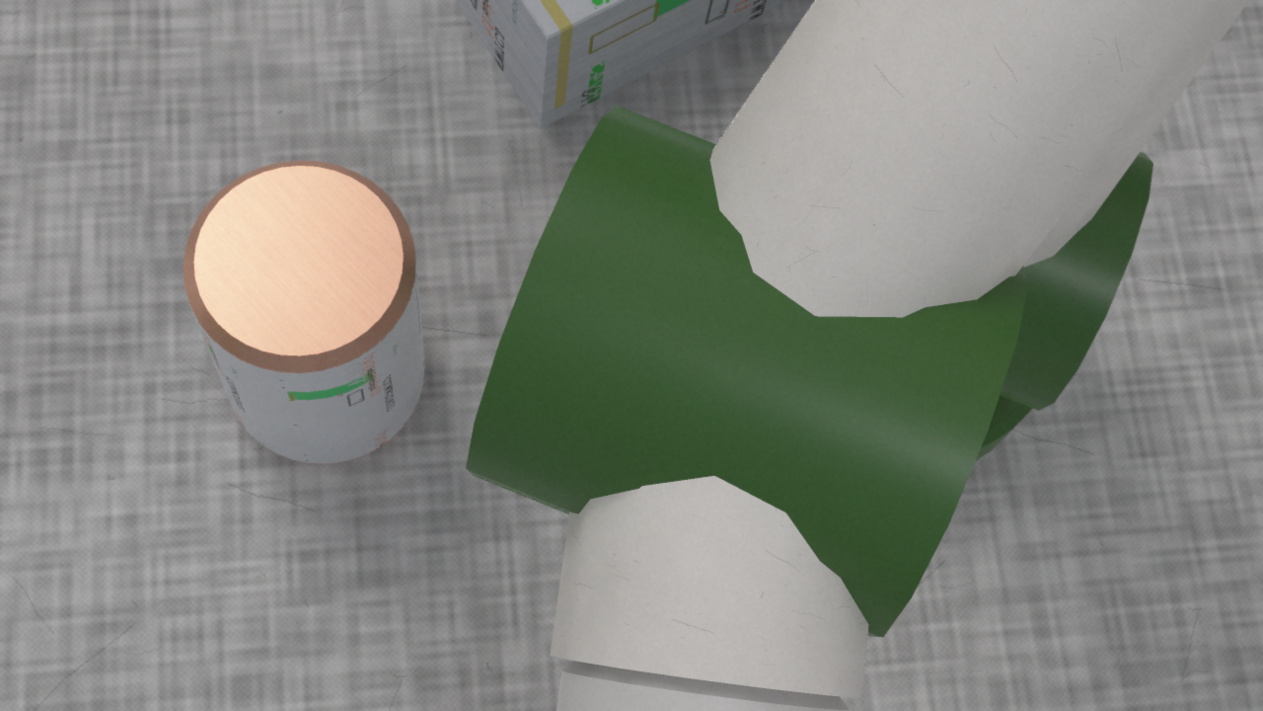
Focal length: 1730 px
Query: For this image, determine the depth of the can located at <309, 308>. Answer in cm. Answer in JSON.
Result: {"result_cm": 54.8}
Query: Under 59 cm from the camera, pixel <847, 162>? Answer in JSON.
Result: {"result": true}
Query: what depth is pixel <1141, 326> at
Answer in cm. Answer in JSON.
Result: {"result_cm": 69.3}
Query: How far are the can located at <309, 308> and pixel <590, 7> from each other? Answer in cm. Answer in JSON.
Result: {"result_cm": 16.9}
